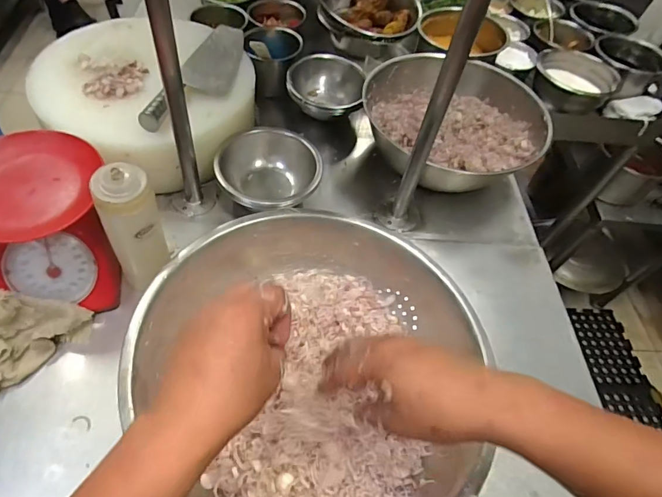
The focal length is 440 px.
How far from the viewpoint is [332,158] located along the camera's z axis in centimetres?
79.5

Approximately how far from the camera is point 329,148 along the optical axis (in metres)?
0.814

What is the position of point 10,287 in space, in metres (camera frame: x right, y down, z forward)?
(-0.391, 0.048, 0.503)

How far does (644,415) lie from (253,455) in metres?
1.580

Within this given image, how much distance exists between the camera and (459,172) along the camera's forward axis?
0.716 m

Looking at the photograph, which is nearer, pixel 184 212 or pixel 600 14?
pixel 184 212

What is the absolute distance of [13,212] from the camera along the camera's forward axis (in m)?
0.458

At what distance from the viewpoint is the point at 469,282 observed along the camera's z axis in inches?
25.99

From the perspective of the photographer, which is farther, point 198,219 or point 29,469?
point 198,219

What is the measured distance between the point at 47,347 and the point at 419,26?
860mm

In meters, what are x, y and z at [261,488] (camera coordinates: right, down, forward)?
(-0.066, 0.225, 0.407)

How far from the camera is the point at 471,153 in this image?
73.3 centimetres

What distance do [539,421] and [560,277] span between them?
1449 millimetres

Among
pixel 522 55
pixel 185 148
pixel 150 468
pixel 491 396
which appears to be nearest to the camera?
pixel 150 468

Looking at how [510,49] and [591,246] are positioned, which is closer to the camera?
[510,49]

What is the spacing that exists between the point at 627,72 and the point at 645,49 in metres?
0.089

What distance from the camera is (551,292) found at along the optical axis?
671 millimetres

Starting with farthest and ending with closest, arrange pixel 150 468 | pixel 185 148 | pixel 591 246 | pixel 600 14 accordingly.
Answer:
pixel 591 246
pixel 600 14
pixel 185 148
pixel 150 468

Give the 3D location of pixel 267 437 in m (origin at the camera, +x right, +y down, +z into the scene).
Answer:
(-0.063, 0.185, 0.425)

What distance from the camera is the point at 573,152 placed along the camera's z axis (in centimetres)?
143.3

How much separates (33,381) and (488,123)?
31.47 inches

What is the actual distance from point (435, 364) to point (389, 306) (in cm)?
24.9

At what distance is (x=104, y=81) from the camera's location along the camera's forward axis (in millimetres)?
673
